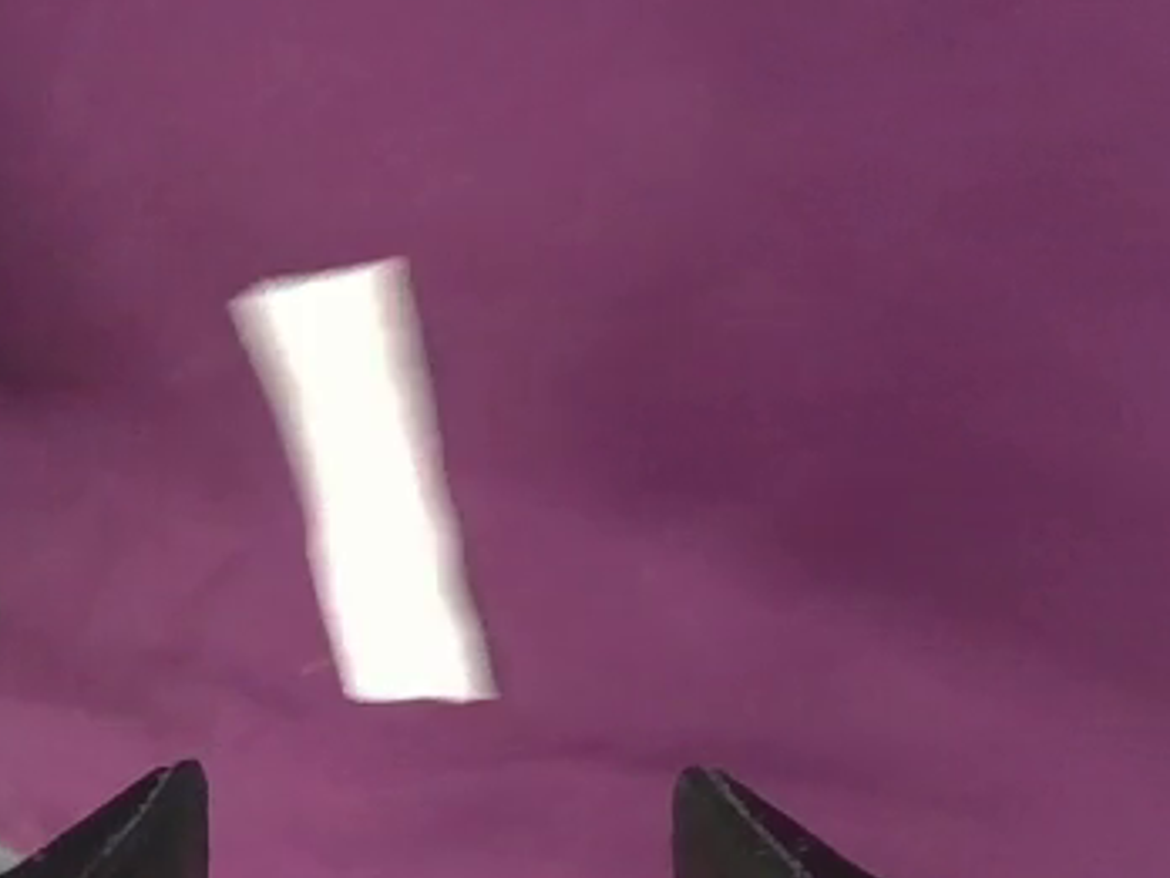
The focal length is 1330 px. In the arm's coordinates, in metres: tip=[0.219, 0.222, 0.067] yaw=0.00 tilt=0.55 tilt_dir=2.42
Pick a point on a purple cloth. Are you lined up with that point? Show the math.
Purple cloth: at (943, 230)
Where the gripper would land: (603, 587)
Gap right in the image ≈ 0.039 m
Gap up in the image ≈ 0.056 m
Image right, in the arm's axes = (cos(yaw), sin(yaw)) = (cos(0.00), sin(0.00)) = (1.000, 0.000)
Image up, in the arm's axes = (-sin(yaw), cos(yaw)) = (0.000, 1.000)
Move = gap right × image right + gap up × image up = 0.039 × (1.000, 0.000) + 0.056 × (0.000, 1.000) = (0.039, 0.056) m
Goal = tip + move = (0.219, 0.222) + (0.039, 0.056) = (0.258, 0.278) m
Length of the move = √(0.039² + 0.056²) = 0.068 m
Lined up (within 0.02 m)? 0.068 ≥ 0.02, so no
